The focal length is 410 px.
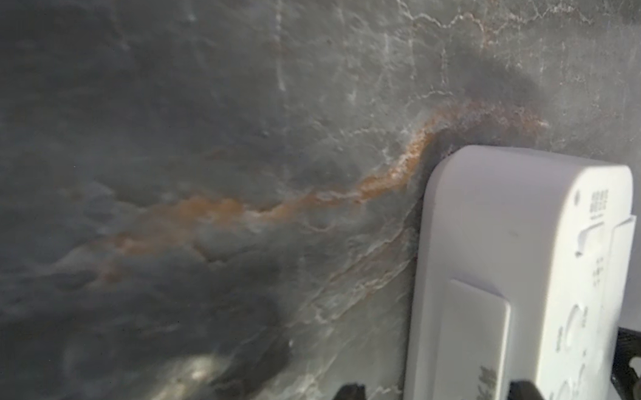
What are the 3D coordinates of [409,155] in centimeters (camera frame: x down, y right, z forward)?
(-1.3, 2.7, 12.1)

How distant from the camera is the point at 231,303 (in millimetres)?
96

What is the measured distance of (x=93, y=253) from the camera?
0.262 ft

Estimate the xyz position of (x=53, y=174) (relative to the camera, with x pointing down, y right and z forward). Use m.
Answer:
(-0.004, -0.038, 0.074)

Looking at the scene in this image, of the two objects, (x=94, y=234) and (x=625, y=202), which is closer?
(x=94, y=234)

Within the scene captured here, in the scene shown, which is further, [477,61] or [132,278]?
[477,61]

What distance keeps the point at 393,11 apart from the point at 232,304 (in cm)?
7.8

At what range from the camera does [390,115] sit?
0.11 metres

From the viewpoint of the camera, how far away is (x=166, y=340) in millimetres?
90

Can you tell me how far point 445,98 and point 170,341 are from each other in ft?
0.31

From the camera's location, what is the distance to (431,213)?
121mm

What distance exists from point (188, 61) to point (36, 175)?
0.03m

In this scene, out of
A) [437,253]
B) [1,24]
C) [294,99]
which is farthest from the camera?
[437,253]

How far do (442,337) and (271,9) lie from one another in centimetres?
9.2

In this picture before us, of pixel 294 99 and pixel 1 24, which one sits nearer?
pixel 1 24

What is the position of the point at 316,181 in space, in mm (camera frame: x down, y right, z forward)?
(-4, 0, 102)

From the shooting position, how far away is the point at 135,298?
8.5 centimetres

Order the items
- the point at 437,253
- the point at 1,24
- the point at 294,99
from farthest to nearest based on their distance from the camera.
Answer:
the point at 437,253 > the point at 294,99 > the point at 1,24

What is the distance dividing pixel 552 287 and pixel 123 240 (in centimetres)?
9.0

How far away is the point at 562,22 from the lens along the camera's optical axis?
0.17 m

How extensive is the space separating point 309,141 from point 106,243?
0.138 feet

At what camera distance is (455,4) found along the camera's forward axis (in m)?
0.12

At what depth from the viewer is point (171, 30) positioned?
0.08m
